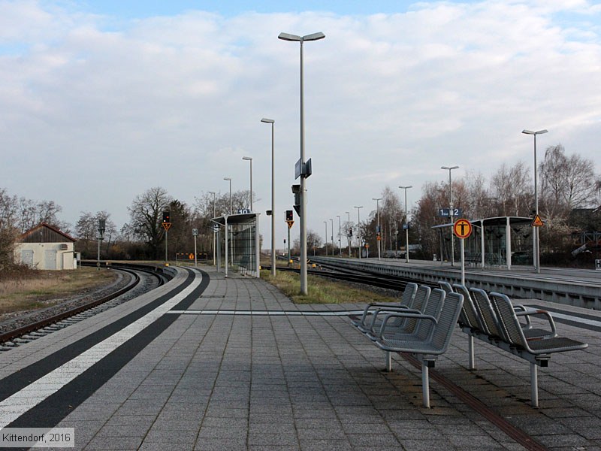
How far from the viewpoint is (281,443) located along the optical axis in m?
4.21

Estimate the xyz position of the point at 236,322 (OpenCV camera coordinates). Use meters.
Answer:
(-1.29, 1.93, 11.89)

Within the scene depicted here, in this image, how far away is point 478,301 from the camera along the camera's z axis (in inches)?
241

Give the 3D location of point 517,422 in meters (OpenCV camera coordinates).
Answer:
(1.74, 1.58, 4.80)

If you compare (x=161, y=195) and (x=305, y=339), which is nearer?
(x=305, y=339)

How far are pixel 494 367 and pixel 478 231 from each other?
3446 cm

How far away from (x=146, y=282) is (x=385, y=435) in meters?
32.3

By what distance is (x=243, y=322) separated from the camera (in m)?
11.8

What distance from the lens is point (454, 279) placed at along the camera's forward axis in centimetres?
3215

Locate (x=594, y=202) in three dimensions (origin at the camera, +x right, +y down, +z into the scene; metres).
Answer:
(31.88, -2.48, 65.02)

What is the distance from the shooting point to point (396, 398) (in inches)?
219

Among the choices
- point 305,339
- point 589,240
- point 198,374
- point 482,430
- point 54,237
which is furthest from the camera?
point 54,237

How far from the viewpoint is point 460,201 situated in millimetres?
76878

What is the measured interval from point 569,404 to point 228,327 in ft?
22.2

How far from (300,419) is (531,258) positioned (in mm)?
47826

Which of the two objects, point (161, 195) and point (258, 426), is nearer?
point (258, 426)

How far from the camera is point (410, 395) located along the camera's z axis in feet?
18.7

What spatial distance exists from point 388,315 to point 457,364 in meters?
1.80

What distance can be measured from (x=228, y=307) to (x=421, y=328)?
29.9 feet

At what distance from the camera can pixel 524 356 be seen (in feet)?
17.1

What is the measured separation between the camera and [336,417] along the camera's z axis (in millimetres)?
4912

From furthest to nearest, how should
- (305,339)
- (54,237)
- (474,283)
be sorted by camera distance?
(54,237) > (474,283) > (305,339)

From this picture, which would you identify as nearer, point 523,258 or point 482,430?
point 482,430
